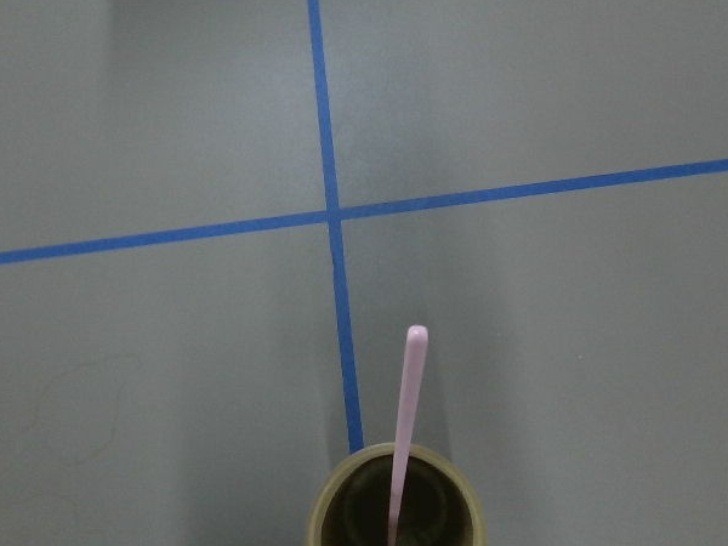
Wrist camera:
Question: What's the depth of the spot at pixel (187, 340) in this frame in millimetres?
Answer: approximately 419 millimetres

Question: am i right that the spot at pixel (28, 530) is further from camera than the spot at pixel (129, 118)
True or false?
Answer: false

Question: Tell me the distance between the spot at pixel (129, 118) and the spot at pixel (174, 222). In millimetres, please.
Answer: approximately 108 millimetres

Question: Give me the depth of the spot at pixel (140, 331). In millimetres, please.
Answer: approximately 424 millimetres

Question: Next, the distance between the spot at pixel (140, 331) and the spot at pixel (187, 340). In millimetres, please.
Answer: approximately 37 millimetres

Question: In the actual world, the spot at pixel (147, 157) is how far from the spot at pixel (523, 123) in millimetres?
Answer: approximately 310 millimetres

